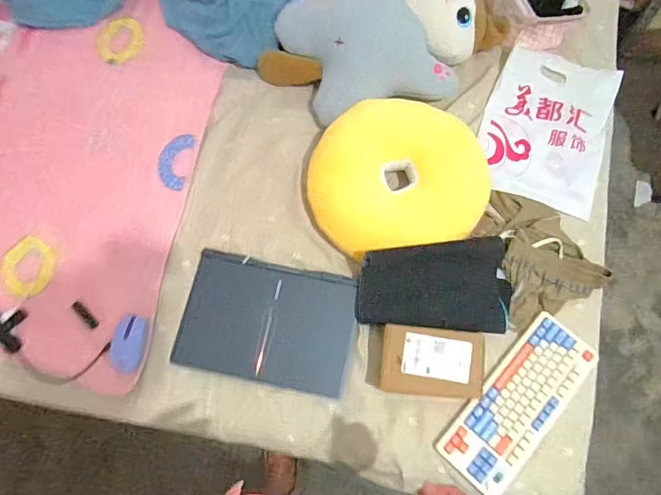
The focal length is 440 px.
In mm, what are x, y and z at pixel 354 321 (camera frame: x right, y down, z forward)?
(53, 157, 921)

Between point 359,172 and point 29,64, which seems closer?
point 359,172

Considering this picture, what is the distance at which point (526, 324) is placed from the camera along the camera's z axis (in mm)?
887

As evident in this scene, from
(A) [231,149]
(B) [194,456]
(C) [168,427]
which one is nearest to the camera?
(C) [168,427]

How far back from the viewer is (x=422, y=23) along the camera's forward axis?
950 millimetres

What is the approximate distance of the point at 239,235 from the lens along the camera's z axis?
1000 millimetres

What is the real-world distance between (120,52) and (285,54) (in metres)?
0.413

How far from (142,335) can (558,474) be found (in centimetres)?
89.5

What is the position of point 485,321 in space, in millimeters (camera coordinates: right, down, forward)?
(322, 154, 881)

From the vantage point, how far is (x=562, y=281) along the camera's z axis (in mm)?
895

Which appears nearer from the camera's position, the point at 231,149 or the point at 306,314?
the point at 306,314

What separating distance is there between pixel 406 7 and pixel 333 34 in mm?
170

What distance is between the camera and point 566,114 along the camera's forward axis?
0.973 m

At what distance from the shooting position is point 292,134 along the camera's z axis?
41.09 inches

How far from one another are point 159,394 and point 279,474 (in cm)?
51.0

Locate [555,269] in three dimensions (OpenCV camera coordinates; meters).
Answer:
(0.483, 0.048, 0.897)

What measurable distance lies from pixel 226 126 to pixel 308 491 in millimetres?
1019

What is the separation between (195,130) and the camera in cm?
106.1

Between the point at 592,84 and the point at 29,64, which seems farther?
the point at 29,64

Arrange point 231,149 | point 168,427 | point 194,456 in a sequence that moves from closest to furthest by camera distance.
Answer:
point 168,427 < point 231,149 < point 194,456

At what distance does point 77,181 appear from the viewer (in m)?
1.057

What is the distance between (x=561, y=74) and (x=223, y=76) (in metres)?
0.799

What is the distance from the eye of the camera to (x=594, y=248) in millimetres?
917
